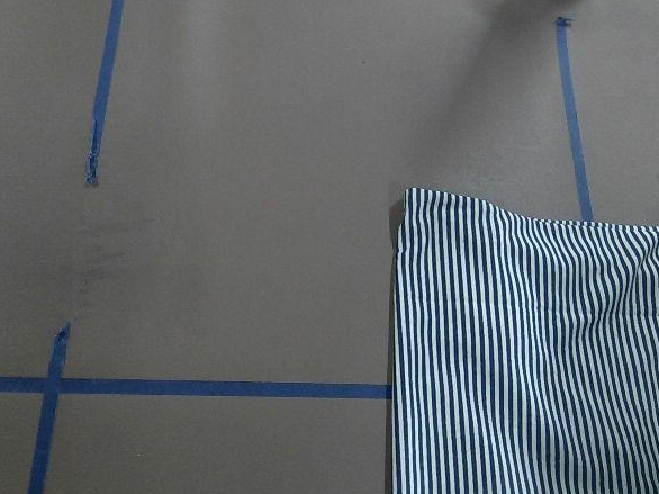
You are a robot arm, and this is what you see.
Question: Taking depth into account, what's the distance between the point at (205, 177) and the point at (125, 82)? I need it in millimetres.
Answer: Roughly 105 millimetres

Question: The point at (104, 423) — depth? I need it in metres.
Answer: Roughly 0.343 metres

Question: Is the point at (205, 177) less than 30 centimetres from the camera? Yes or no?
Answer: No

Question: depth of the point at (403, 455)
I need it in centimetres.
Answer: Roughly 35.3 centimetres

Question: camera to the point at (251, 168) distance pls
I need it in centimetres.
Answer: Roughly 41.3 centimetres

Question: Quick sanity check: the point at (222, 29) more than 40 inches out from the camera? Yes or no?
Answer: No

